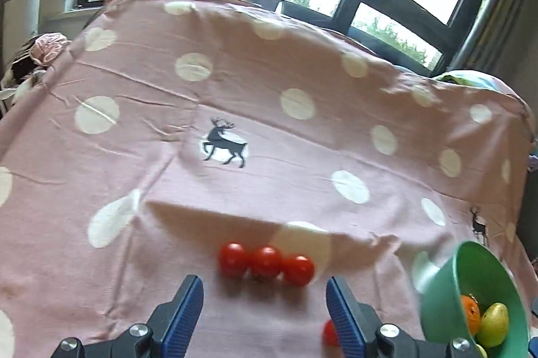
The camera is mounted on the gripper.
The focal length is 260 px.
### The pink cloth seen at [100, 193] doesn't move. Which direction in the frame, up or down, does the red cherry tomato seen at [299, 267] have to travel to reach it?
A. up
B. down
A.

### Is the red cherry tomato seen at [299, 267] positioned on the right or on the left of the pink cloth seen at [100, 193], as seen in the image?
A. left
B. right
B.

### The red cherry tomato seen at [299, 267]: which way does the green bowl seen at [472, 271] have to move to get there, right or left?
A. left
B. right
A.

